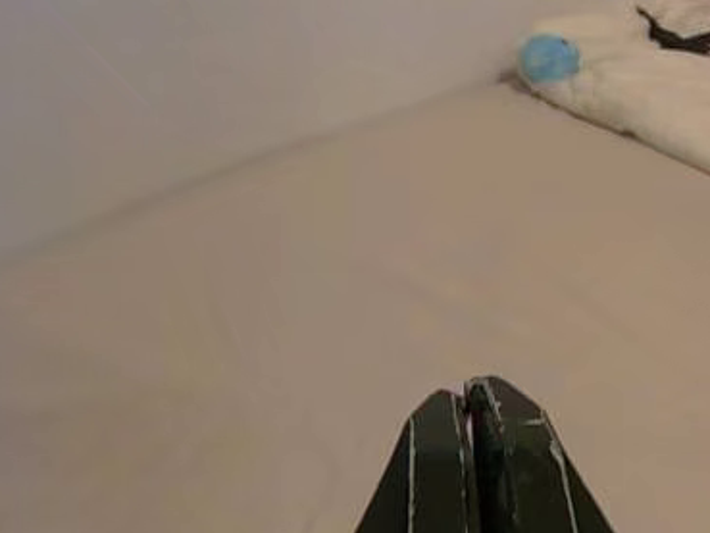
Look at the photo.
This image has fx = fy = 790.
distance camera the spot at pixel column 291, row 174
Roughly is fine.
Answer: Around 37 inches.
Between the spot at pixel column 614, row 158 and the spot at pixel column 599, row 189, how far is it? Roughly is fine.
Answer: It comes to 3 inches.
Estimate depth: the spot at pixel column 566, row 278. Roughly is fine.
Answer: 30 inches.
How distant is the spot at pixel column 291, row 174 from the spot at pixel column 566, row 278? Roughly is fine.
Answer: My estimate is 14 inches.
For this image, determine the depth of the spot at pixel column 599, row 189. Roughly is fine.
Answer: About 35 inches from the camera.
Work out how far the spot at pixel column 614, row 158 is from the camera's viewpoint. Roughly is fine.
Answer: Looks like 37 inches.
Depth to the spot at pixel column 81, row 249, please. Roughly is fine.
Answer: About 35 inches from the camera.
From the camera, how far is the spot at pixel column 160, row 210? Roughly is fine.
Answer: Looks like 36 inches.
